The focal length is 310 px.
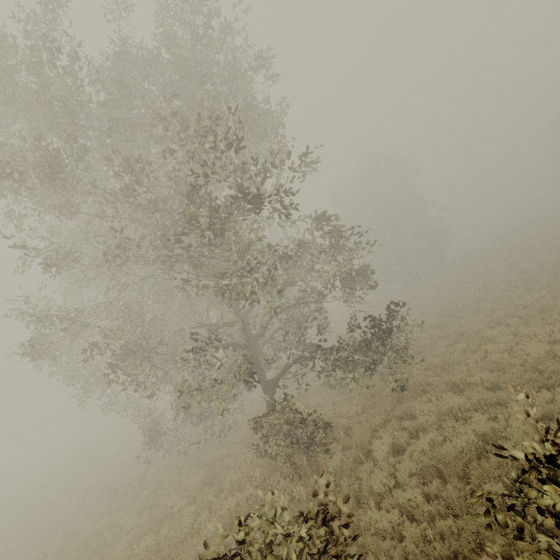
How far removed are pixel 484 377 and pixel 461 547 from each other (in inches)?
229

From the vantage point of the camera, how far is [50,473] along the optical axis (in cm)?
2952

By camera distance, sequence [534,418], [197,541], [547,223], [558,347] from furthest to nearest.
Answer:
[547,223]
[558,347]
[197,541]
[534,418]

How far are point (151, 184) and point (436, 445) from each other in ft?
43.2

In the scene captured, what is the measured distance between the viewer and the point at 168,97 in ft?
32.2

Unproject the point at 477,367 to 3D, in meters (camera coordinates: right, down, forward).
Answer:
(7.11, 3.14, 11.33)

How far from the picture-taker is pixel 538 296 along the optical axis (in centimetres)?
1491

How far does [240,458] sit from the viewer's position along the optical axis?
41.0 ft

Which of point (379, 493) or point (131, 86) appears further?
point (131, 86)

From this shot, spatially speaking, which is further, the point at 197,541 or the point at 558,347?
the point at 558,347

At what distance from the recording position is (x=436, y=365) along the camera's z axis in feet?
41.0

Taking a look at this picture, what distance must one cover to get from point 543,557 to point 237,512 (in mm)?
8820

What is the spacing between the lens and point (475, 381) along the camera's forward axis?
32.9 feet

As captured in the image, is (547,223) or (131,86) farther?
(547,223)

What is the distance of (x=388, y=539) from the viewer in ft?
19.9

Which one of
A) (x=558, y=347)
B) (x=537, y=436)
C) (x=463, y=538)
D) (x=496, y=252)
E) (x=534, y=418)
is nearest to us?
(x=537, y=436)

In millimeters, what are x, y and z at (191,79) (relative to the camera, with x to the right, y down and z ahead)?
(-3365, -7633, 11615)

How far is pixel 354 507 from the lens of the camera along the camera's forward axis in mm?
7578

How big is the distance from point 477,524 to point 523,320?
11236 millimetres

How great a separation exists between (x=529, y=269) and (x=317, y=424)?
772 inches

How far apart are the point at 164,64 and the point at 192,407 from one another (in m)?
14.6
